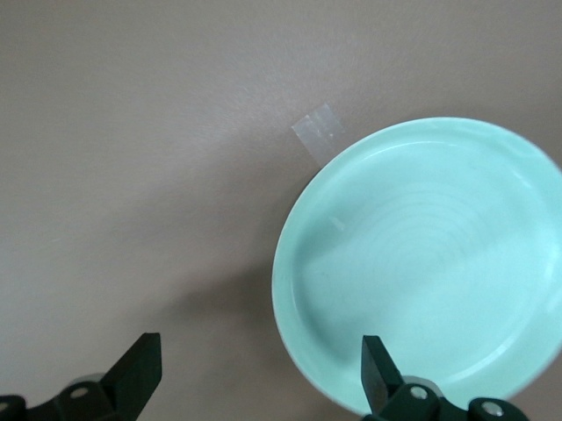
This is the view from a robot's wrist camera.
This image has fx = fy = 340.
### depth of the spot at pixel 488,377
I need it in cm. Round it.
21 centimetres

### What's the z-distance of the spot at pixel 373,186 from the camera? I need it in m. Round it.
0.19 metres

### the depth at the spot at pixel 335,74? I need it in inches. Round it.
7 inches

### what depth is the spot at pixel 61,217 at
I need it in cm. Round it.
19 centimetres

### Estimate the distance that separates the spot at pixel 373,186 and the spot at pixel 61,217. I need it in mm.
176 millimetres

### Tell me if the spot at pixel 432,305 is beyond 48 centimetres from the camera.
Nope

